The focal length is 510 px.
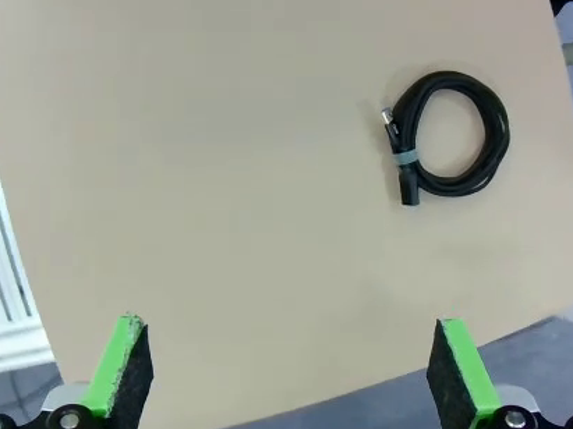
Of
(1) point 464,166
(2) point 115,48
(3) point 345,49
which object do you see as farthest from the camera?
(1) point 464,166

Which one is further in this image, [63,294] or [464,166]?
[464,166]

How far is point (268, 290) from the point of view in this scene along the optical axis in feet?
1.543

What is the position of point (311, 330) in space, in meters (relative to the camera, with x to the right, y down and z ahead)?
(0.025, 0.113, 0.481)

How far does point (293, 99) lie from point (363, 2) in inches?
4.71

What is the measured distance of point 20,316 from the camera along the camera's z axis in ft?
1.891

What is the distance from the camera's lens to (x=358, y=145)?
1.531 ft

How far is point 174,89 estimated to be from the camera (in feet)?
1.428

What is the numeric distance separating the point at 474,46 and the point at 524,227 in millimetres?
200

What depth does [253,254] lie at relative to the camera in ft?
1.523

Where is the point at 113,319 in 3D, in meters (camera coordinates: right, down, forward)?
(-0.163, 0.100, 0.451)

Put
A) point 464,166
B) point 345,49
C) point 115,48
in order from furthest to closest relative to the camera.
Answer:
point 464,166 → point 345,49 → point 115,48

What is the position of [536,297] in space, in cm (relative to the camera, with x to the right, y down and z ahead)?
(28.2, 9.5, 51.7)

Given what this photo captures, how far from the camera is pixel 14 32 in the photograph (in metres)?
0.404

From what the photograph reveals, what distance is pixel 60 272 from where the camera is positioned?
43.9cm

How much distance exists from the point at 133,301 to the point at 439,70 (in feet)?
1.219

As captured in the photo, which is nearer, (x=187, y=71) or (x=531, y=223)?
(x=187, y=71)

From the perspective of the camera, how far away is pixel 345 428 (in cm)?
151.6

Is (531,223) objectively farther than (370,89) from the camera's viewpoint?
Yes

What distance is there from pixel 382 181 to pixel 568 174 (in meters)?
0.229

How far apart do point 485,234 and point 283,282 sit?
216mm

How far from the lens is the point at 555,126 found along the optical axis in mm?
498

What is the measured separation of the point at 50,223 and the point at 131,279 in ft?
0.303
